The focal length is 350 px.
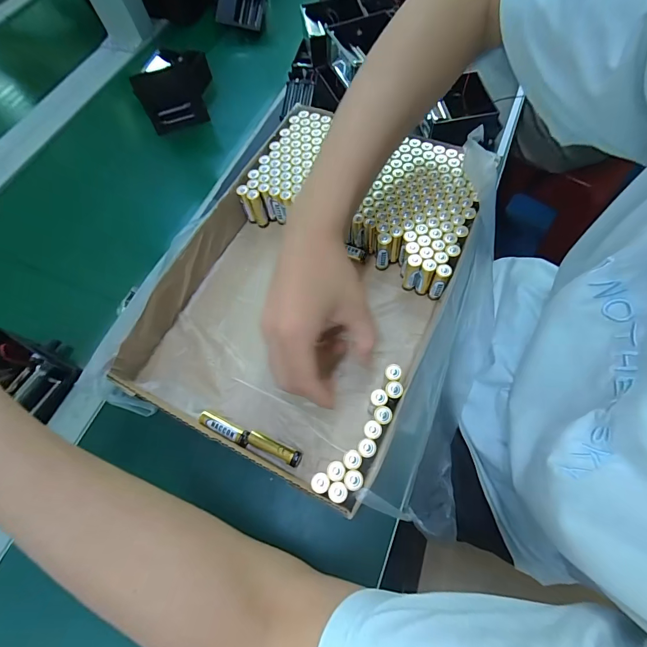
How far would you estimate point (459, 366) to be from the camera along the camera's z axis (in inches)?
16.04

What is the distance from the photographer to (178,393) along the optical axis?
1.129ft

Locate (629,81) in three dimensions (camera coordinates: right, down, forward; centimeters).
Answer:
(19.6, -15.5, 22.4)

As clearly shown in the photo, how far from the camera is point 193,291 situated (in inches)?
15.62

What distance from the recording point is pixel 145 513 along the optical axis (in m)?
0.225

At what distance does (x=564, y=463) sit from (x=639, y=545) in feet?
0.224

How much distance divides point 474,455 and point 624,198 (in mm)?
275

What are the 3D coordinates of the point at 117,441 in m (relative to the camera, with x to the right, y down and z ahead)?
(-0.194, 0.111, 0.330)

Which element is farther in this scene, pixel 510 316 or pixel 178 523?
pixel 510 316

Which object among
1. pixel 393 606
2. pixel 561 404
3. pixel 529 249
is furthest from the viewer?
pixel 529 249

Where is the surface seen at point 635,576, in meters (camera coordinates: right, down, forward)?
(0.141, 0.114, 0.158)

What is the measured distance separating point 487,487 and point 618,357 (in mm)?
210

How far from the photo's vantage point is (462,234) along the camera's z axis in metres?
0.338

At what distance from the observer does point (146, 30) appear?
2.061 feet

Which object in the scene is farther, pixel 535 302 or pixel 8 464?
pixel 535 302

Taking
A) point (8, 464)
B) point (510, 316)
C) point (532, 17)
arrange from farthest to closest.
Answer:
point (510, 316) > point (532, 17) > point (8, 464)

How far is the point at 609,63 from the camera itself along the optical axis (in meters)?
0.221

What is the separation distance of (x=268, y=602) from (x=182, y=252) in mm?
301

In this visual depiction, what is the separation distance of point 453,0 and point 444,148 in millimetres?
144

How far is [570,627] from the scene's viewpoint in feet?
0.547

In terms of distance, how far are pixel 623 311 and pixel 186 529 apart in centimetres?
32.8

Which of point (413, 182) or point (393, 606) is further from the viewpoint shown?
point (413, 182)

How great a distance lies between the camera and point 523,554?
14.51 inches
